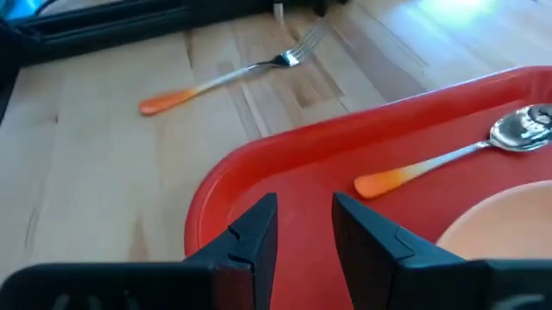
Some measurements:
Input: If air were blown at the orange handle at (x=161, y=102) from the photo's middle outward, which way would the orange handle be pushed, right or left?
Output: left
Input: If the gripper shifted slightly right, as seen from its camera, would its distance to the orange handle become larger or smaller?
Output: larger
